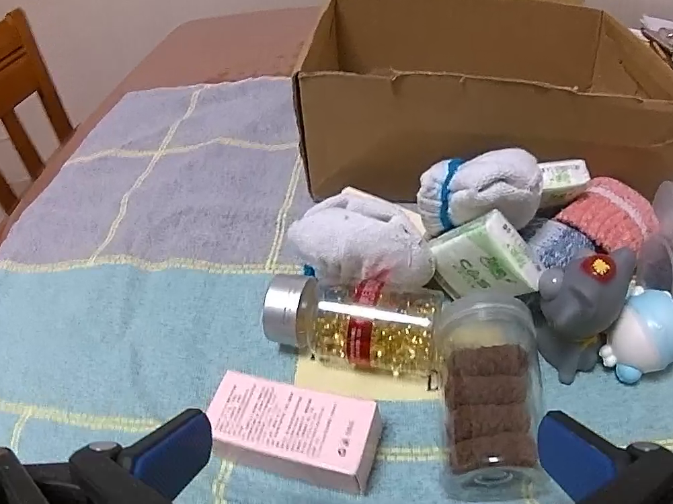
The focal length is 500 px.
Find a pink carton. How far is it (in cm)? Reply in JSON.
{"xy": [278, 427], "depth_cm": 22.3}
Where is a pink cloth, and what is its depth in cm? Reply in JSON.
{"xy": [610, 212], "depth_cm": 30.6}
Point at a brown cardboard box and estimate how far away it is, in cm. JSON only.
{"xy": [405, 82], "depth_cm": 29.2}
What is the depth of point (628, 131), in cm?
30.4
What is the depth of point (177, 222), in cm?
36.3
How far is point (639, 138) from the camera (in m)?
0.308
